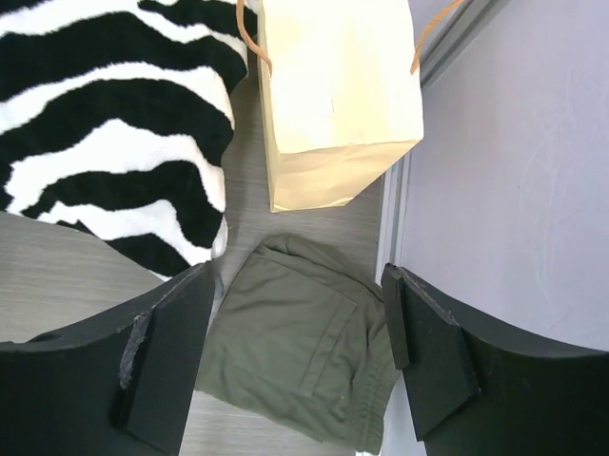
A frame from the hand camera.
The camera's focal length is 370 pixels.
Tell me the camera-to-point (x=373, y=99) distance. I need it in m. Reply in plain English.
Along the camera's viewing axis, point (x=373, y=99) is 0.296 metres out.
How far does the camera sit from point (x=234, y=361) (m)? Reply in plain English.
Point (x=234, y=361) lies at roughly 0.472 metres from the camera.
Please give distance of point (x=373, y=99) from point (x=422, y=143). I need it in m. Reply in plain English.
A straight line from point (x=373, y=99) to point (x=422, y=143) would be 0.295 metres long.
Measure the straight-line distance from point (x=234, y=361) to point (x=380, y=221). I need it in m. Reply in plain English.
The actual distance between point (x=234, y=361) and point (x=380, y=221) is close to 0.284 metres.
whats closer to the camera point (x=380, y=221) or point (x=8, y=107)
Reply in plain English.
Out of point (x=380, y=221) and point (x=8, y=107), closest to the camera is point (x=8, y=107).
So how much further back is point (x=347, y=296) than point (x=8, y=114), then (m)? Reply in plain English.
Point (x=347, y=296) is farther from the camera than point (x=8, y=114) by 0.160 metres.
